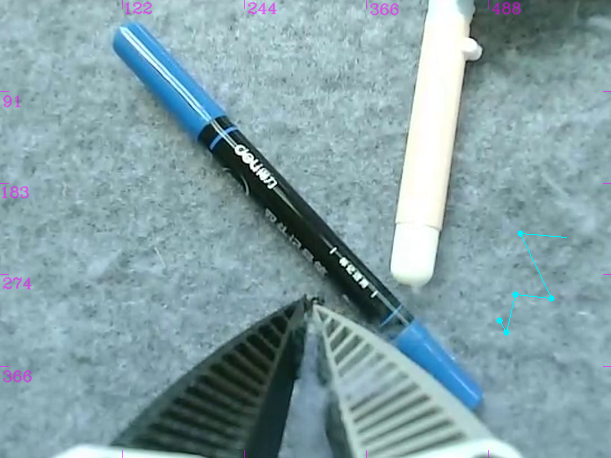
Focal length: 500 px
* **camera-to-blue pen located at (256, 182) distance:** 138 mm
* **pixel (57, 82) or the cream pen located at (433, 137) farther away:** pixel (57, 82)
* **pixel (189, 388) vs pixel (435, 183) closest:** pixel (189, 388)
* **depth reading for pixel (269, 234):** 144 mm
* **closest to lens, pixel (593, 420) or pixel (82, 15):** pixel (593, 420)
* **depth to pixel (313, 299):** 139 mm
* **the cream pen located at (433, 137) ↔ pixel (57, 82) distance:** 119 mm
